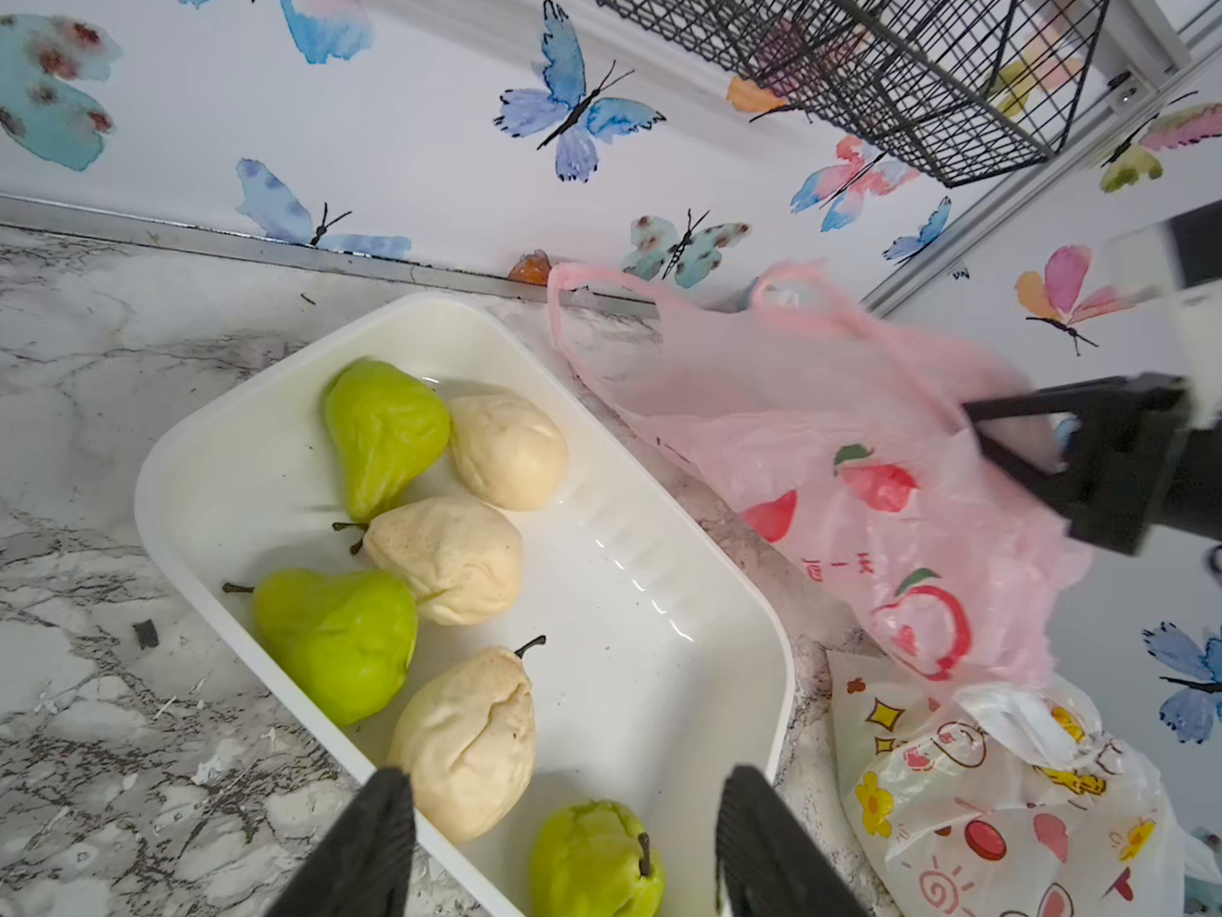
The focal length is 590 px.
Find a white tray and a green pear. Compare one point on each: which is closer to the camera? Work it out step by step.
White tray: at (664, 673), depth ≈ 42.5 cm
Green pear: at (384, 414), depth ≈ 33.7 cm
Comparison: 33.7 < 42.5
Answer: green pear
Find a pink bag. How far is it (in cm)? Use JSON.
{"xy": [944, 535], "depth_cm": 34.2}
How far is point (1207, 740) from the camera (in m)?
0.59
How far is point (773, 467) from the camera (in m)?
0.38
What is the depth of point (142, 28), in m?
0.32
